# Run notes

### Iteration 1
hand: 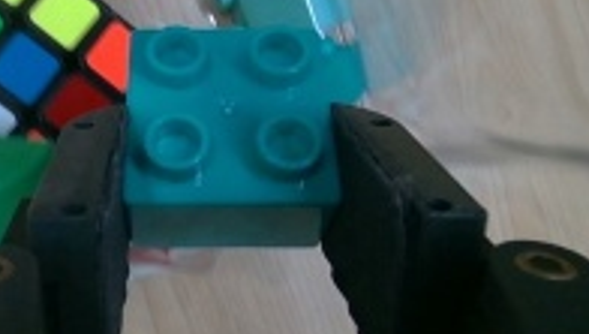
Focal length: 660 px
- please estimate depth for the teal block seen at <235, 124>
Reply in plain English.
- About 8.7 cm.

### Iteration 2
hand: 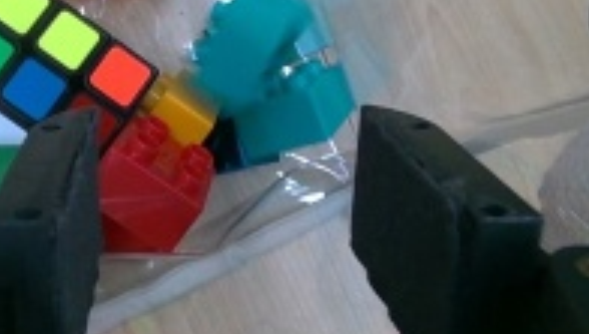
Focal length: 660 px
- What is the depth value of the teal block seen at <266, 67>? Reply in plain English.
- 23.3 cm or so.
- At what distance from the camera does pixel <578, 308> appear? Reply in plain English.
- Its depth is about 6.9 cm.

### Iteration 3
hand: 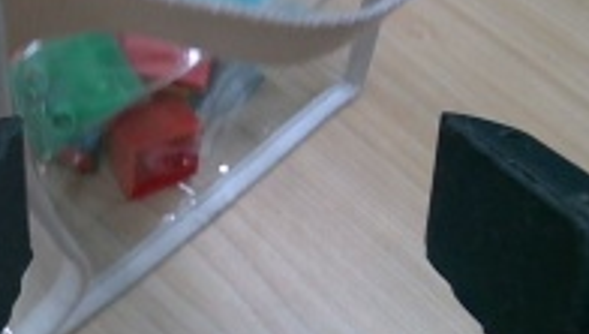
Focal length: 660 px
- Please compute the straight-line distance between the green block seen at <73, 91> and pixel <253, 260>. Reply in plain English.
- 10.1 cm
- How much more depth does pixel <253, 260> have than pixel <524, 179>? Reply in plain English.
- Around 18.3 cm, I think.
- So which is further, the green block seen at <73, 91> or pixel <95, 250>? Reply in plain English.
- Pixel <95, 250> is further away.
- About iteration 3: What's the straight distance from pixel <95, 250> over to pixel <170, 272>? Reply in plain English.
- I get 3.0 cm.
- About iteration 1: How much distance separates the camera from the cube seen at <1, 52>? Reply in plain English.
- 15.9 cm.
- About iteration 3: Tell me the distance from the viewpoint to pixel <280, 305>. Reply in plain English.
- Close to 26.0 cm.
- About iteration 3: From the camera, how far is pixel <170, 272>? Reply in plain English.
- Somewhere near 25.2 cm.
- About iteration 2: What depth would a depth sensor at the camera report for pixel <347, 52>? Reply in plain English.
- Estimated at 28.5 cm.
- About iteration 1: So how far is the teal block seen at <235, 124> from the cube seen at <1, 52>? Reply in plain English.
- I get 10.2 cm.
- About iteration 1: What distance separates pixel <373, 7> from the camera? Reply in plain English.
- Roughly 26.5 cm from the viewpoint.
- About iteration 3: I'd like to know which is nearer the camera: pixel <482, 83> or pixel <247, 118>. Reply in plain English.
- I'd say pixel <247, 118>.
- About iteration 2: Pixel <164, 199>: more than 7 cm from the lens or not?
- yes
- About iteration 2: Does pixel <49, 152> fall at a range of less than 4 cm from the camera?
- no
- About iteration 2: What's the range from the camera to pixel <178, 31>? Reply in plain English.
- That's 25.7 cm.
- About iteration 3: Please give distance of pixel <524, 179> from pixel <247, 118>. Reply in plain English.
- Around 22.3 cm.
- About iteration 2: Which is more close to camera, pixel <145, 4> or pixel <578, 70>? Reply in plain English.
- Closer: pixel <145, 4>
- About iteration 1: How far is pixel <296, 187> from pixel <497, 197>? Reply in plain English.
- My estimate is 22.9 cm.
